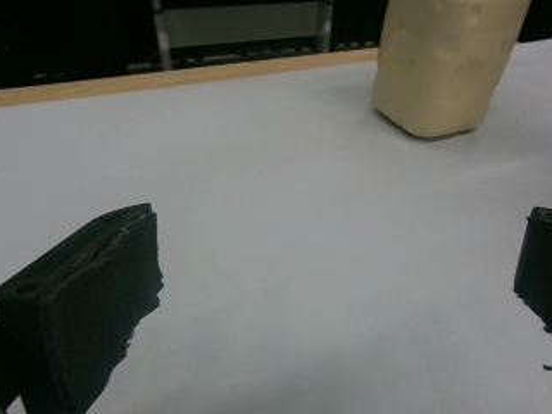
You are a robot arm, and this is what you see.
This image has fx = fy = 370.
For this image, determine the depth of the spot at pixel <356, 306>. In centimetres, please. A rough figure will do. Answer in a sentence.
Measured from the camera, the spot at pixel <356, 306> is 18 cm away.
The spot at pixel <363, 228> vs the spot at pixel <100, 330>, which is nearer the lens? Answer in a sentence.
Comparing the spot at pixel <363, 228> with the spot at pixel <100, 330>, the nearer to the camera is the spot at pixel <100, 330>.
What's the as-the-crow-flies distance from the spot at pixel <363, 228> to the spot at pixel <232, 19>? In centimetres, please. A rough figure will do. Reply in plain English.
Straight-line distance, the spot at pixel <363, 228> to the spot at pixel <232, 19>: 165 cm.
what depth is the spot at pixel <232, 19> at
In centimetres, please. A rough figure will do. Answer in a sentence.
The range from the camera to the spot at pixel <232, 19> is 163 cm.
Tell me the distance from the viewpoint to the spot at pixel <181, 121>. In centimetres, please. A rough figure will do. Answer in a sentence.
From the viewpoint of this photo, the spot at pixel <181, 121> is 32 cm away.
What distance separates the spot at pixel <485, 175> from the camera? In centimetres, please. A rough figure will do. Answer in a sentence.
The distance between the lens and the spot at pixel <485, 175> is 27 cm.
